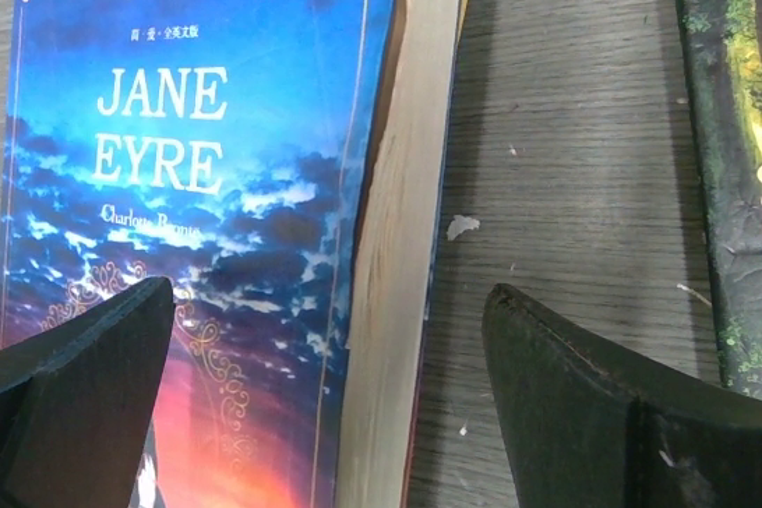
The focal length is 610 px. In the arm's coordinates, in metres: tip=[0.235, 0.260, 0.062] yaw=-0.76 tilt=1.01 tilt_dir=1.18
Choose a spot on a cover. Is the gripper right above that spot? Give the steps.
Cover: pixel (205, 9)
Going straight down, the gripper lands at: (323, 295)
Offset right in the picture ≈ -0.026 m
Offset up in the picture ≈ 0.072 m
Picture right, in the arm's axes = (cos(yaw), sin(yaw)) = (cos(-0.76), sin(-0.76)) = (0.725, -0.689)
Picture up, in the arm's axes = (-sin(yaw), cos(yaw)) = (0.689, 0.725)
Move = offset right × picture right + offset up × picture up = -0.026 × (0.725, -0.689) + 0.072 × (0.689, 0.725) = (0.031, 0.070) m
Target = tip + move = (0.235, 0.260) + (0.031, 0.070) = (0.266, 0.330) m
Distance to move = √(0.031² + 0.070²) = 0.077 m
Lined up (within 0.02 m)? 0.077 ≥ 0.02, so no
